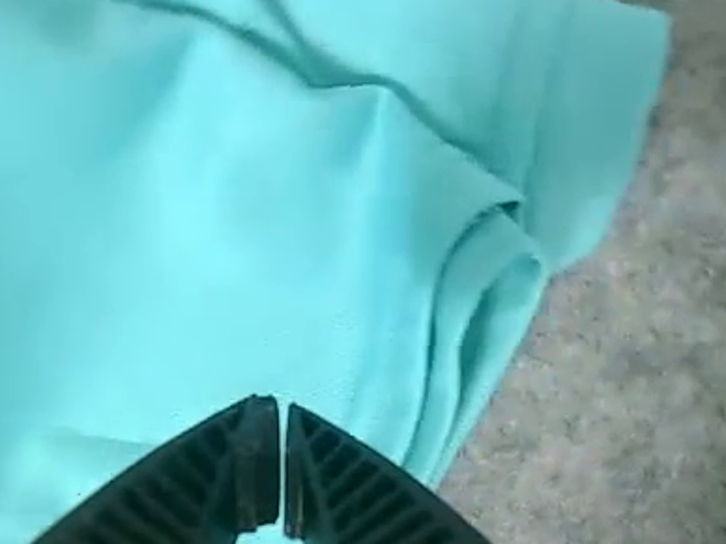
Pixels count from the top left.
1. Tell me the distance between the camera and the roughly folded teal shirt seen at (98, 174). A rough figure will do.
183mm
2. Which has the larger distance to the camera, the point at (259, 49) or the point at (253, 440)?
The point at (259, 49)
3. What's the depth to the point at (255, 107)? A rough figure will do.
177mm
